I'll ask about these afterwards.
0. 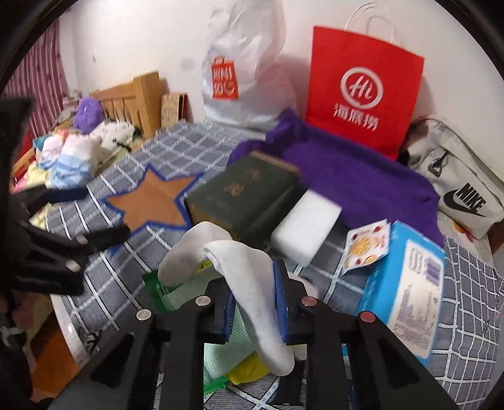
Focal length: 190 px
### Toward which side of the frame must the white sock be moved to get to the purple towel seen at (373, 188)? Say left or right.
right

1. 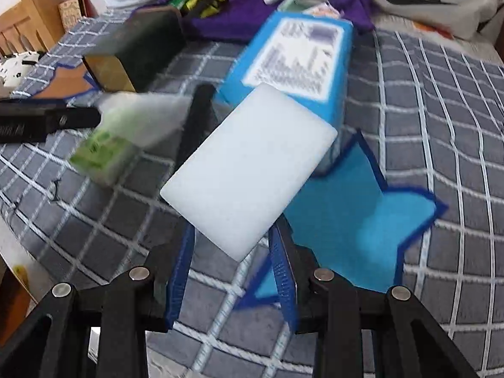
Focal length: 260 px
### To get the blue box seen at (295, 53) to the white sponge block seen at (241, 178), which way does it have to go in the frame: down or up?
down

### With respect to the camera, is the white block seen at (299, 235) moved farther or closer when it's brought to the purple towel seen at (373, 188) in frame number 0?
farther

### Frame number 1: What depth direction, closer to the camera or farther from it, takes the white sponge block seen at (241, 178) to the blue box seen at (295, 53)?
farther

